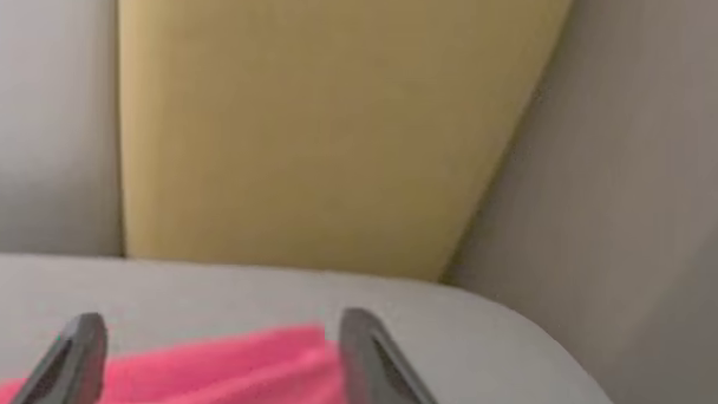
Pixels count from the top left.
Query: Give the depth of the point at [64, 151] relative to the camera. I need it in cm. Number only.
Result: 50.2
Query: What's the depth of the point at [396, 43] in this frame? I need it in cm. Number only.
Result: 42.2
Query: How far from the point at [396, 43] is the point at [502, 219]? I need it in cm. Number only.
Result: 20.3
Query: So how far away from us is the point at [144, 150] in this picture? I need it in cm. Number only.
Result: 44.7
